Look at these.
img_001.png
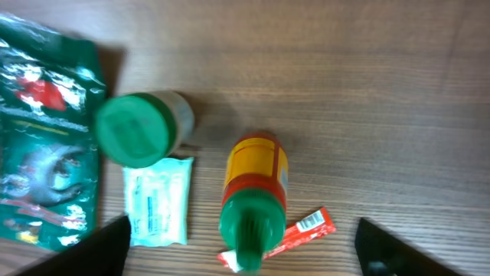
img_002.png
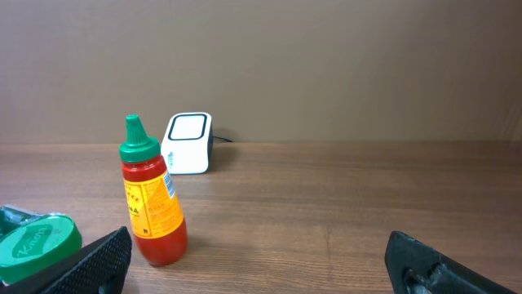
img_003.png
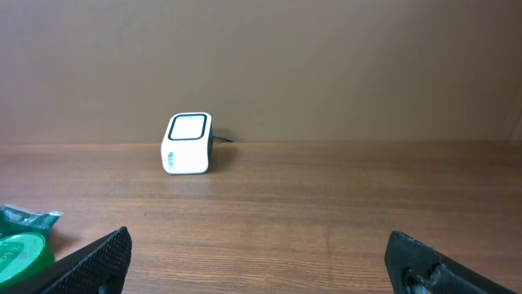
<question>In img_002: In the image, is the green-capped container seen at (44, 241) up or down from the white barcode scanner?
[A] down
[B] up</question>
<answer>A</answer>
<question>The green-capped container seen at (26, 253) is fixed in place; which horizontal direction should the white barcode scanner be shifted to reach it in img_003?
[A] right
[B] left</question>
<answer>B</answer>
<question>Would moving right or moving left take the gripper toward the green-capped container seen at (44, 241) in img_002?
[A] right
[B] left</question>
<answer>B</answer>
